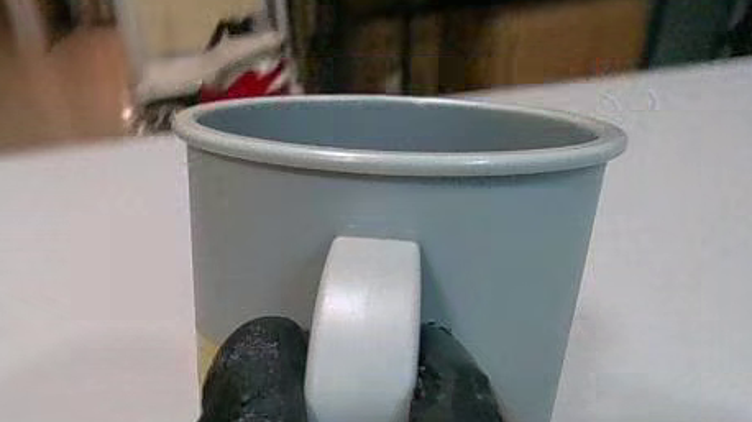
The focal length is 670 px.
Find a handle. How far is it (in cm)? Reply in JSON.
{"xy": [363, 358], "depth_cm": 7.5}
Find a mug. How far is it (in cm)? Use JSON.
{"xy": [363, 219], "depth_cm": 10.2}
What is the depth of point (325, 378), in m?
0.074
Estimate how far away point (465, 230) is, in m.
0.102
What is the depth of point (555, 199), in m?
0.106
